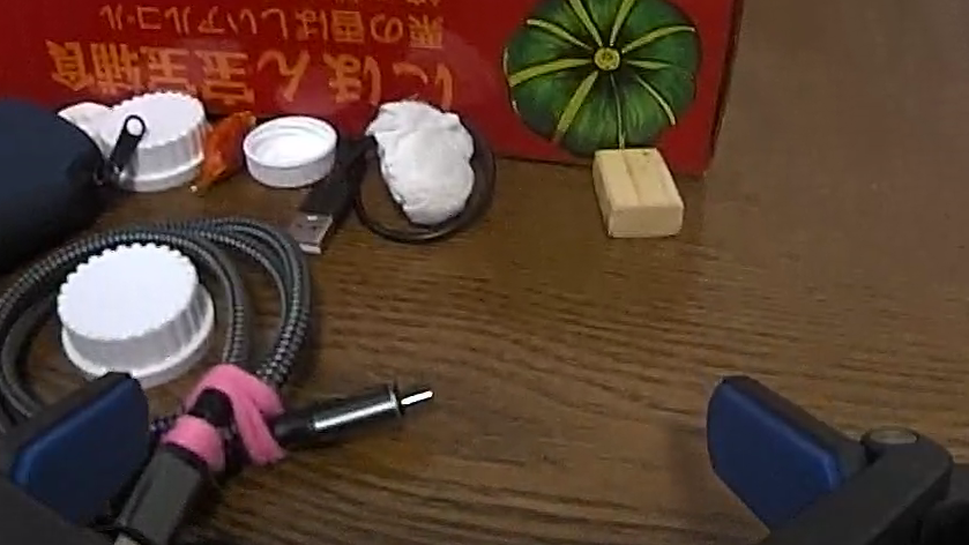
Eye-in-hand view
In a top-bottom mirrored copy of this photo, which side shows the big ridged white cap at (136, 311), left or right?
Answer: Left
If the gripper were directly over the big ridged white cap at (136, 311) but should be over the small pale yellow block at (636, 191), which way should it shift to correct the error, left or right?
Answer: Right
